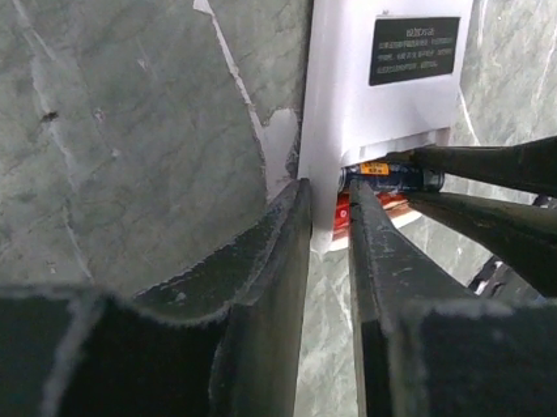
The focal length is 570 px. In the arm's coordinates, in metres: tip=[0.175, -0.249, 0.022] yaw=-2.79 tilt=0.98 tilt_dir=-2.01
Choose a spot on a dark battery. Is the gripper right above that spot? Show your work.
Dark battery: pixel (390, 177)
Going straight down, the gripper lands at: (329, 191)
Error right in the picture ≈ 0.022 m
Error up in the picture ≈ -0.002 m
Picture right, in the arm's axes = (cos(yaw), sin(yaw)) = (cos(-2.79), sin(-2.79)) = (-0.939, -0.344)
Picture up, in the arm's axes = (-sin(yaw), cos(yaw)) = (0.344, -0.939)
Move = error right × picture right + error up × picture up = 0.022 × (-0.939, -0.344) + (-0.002) × (0.344, -0.939) = (-0.021, -0.006) m
Target = tip + move = (0.175, -0.249) + (-0.021, -0.006) = (0.154, -0.255) m
Distance to move = √((-0.021)² + (-0.006)²) = 0.022 m
Lined up (within 0.02 m)? 0.022 ≥ 0.02, so no
